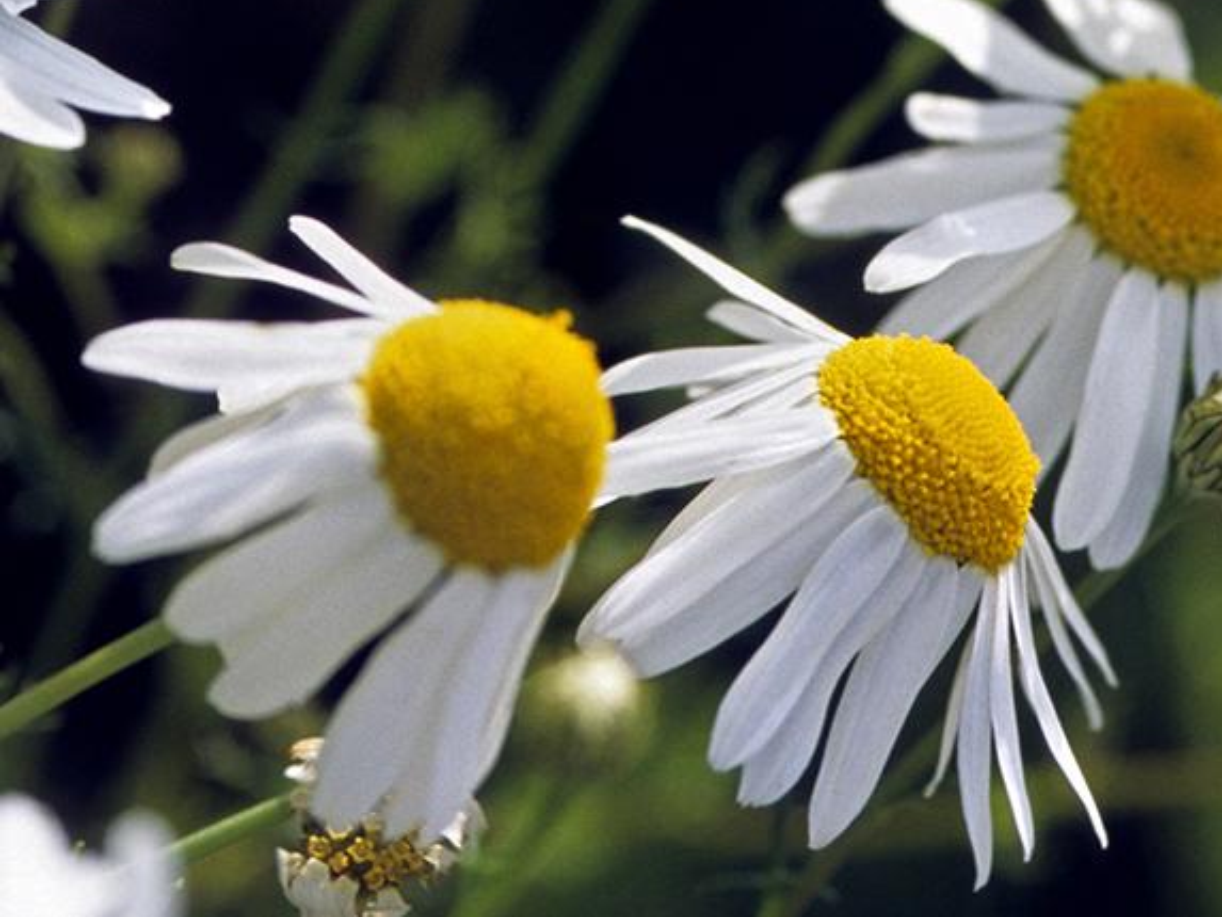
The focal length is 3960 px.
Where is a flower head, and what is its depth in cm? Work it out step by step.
Location: (843, 557)
Endpoints: (632, 218), (1022, 845)
Size in pixels = √((1022 - 632)² + (845 - 218)²) = 738 px
True size ≈ 3.3 cm
Distance from the camera = focal length · true size / size in pixels = 3960 · 3.3 / 738 = 17.7 cm
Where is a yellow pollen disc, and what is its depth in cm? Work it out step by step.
Location: (489, 431)
Endpoints: (442, 303), (540, 568)
Size in pixels = √((540 - 442)² + (568 - 303)²) = 283 px
True size ≈ 1.2 cm
Distance from the camera = focal length · true size / size in pixels = 3960 · 1.2 / 283 = 16.8 cm
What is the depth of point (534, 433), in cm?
16.2
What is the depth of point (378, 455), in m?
0.161
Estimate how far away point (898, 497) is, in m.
0.175
